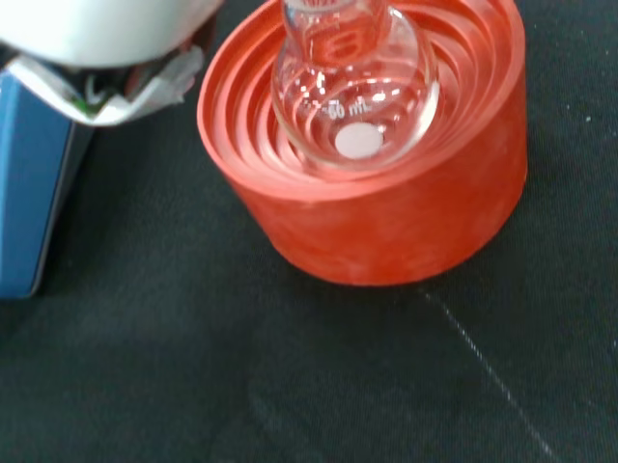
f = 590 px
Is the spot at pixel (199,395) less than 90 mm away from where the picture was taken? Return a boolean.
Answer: False
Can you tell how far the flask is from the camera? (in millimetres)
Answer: 158 mm.
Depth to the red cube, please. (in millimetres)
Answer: I can't see the red cube here.
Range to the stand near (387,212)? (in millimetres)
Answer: 150 mm.
